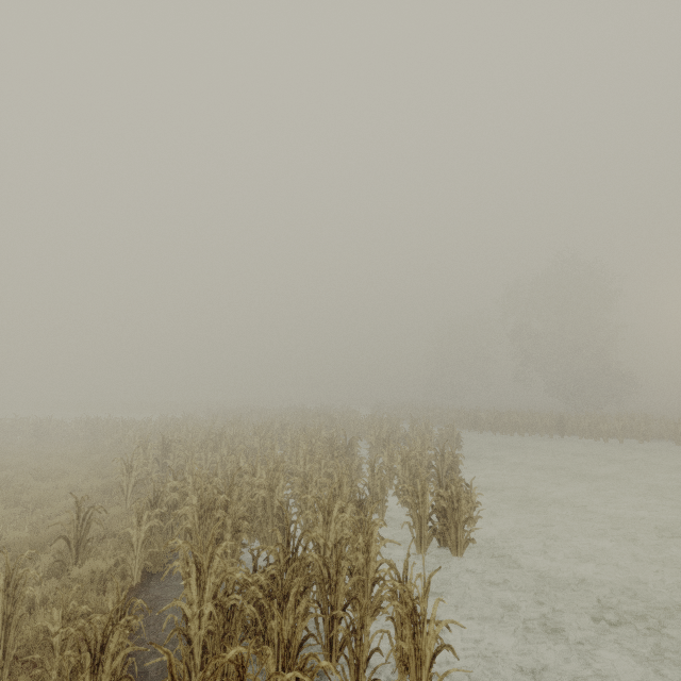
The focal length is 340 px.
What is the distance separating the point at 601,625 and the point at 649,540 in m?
4.98

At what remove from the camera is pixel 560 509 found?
11148 mm

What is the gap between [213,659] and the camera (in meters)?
2.56

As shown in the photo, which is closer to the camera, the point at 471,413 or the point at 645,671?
the point at 645,671

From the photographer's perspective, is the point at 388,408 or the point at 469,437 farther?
the point at 388,408

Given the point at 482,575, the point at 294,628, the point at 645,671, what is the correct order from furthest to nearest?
1. the point at 482,575
2. the point at 645,671
3. the point at 294,628

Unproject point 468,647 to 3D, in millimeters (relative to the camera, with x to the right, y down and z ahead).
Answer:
(1952, 4673, 5184)

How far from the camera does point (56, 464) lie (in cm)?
1452

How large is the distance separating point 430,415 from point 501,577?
26.5 meters

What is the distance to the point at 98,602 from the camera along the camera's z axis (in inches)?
211

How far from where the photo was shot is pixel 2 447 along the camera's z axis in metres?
19.1

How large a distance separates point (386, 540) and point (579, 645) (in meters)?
3.32

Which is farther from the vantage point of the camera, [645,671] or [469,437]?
[469,437]

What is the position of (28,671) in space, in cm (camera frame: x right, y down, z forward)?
(-404, 429, 440)

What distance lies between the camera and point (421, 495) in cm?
794

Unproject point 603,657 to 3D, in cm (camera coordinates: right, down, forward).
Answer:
(392, 471, 507)

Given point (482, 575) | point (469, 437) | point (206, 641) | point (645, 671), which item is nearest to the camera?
point (206, 641)

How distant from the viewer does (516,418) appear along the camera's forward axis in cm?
2628
